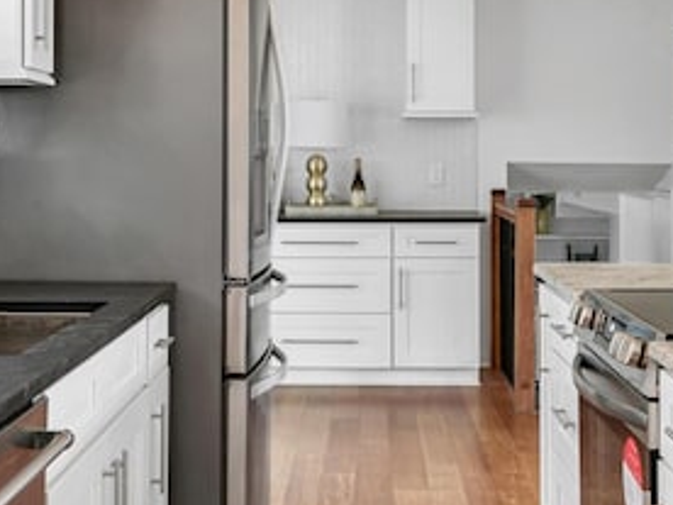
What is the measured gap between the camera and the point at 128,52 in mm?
3018

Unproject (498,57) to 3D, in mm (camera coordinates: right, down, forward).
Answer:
(946, -1138, 6423)

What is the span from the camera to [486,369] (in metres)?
6.29

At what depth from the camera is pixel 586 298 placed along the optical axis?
8.60 feet

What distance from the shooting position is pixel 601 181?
6.59 meters

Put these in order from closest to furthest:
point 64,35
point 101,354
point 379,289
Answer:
1. point 101,354
2. point 64,35
3. point 379,289

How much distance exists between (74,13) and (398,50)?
3.62m

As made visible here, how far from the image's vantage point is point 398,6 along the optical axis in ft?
21.0

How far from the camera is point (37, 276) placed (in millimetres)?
3064

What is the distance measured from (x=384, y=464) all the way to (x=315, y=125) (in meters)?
2.20

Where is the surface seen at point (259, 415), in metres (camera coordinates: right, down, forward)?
(-0.23, 0.48, 3.35)

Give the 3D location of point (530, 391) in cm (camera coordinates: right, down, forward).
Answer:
(94, 67, 546)

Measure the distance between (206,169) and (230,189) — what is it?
85 mm

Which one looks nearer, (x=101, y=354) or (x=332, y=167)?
(x=101, y=354)

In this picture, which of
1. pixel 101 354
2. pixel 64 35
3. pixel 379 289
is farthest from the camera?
pixel 379 289

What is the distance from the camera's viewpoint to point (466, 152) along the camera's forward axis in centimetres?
649

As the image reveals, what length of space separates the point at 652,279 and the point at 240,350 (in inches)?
44.8

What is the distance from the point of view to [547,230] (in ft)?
22.5

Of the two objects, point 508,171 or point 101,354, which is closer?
point 101,354

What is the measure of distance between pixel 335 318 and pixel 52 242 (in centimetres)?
303

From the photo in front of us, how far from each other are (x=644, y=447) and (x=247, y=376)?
133cm

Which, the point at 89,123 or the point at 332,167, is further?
the point at 332,167

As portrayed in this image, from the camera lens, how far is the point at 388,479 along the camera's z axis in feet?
14.2
